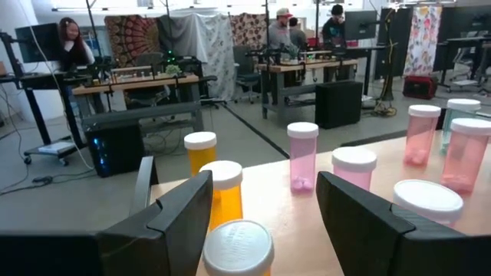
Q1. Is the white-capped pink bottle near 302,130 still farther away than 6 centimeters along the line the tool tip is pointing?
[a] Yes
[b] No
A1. [a]

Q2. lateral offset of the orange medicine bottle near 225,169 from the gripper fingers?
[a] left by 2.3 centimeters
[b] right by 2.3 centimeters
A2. [a]

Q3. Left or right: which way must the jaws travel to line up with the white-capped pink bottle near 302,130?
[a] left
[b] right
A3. [b]

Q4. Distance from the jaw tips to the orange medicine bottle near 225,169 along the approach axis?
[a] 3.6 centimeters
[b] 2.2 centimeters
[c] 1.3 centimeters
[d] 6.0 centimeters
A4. [a]

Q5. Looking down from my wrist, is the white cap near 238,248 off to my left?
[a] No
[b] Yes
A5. [b]

